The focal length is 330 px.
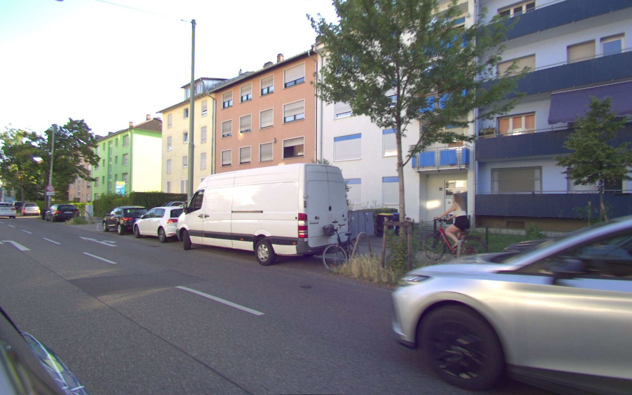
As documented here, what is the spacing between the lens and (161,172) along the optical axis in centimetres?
4936

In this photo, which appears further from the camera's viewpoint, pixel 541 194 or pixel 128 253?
pixel 541 194

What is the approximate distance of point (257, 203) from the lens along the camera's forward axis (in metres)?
8.87

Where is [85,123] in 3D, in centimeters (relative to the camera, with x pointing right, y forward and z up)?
(-2349, 3421, 738)

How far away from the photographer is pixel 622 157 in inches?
381

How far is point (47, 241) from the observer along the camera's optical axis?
1412 centimetres

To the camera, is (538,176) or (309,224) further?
(538,176)

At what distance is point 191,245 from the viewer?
11220mm

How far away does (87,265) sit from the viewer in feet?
27.1

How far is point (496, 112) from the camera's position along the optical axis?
6312mm

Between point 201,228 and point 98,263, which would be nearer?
point 98,263

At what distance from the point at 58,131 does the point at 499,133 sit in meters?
38.2

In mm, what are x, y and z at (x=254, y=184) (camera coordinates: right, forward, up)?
(-1554, 9063, 325)

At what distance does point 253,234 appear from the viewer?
8.91 m

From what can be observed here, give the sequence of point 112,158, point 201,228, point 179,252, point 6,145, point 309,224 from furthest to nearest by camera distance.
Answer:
point 112,158 > point 6,145 > point 179,252 > point 201,228 > point 309,224

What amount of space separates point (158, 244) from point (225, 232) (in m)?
5.88

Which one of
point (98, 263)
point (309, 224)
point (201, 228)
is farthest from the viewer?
point (201, 228)

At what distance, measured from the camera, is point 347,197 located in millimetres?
9045

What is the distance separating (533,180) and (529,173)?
388mm

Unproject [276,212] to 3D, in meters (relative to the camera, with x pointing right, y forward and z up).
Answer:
(-0.87, 8.36, -0.39)

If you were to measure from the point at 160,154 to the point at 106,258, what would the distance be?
143 ft

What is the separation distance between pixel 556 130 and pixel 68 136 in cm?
4036

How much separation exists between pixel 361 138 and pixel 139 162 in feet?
125
